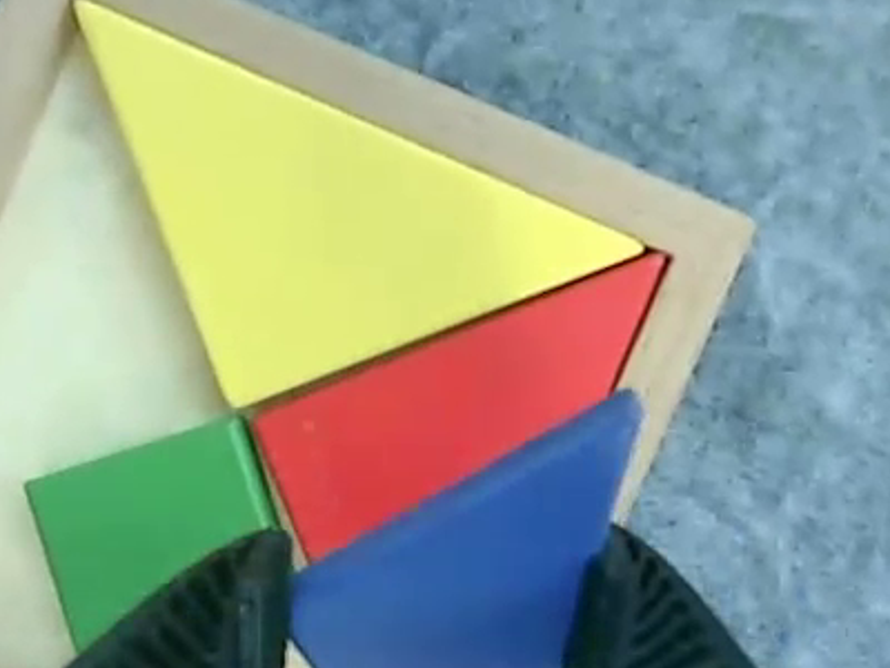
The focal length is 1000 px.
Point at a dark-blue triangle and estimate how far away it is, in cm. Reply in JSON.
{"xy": [434, 624], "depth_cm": 11.4}
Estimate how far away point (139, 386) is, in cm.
16.2
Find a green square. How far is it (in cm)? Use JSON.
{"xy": [127, 519], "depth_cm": 15.4}
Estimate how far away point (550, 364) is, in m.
0.152
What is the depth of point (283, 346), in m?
0.153
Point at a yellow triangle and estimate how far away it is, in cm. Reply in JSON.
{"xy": [330, 241], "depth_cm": 15.3}
